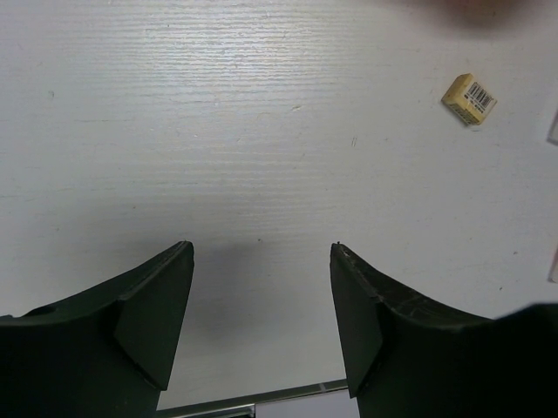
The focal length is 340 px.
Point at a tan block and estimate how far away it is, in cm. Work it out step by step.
Position in the image: (471, 98)
Opposite edges: (452, 83), (486, 117)
Apparent span = √((486 − 452)² + (117 − 83)²) = 48 px
True span ≈ 3.5 cm
Depth = focal length × true span ÷ apparent span = 340 × 3.5 ÷ 48 = 24.8 cm
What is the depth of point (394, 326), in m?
0.069
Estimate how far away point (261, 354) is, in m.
0.273
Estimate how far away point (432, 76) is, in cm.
24.7
